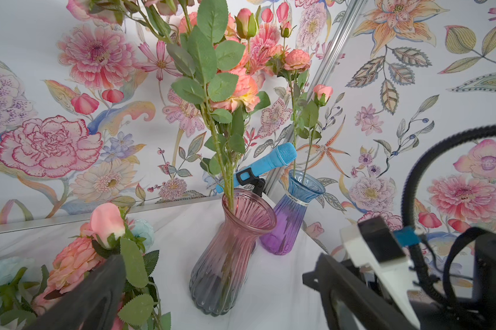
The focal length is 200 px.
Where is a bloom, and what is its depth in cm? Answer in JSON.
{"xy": [101, 57], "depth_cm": 36.7}
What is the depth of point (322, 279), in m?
0.092
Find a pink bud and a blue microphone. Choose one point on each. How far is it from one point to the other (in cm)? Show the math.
Pink bud: pixel (85, 105), depth ≈ 38.8 cm
Blue microphone: pixel (281, 156), depth ≈ 45.1 cm
Offset across the image ≈ 41.5 cm
Depth offset = 45.1 − 38.8 = 6.3 cm
Total distance = √(offset across the image² + depth offset²) = √(41.5² + 6.3²) = 42.0 cm
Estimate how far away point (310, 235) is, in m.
0.781
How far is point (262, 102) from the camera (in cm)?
30.9
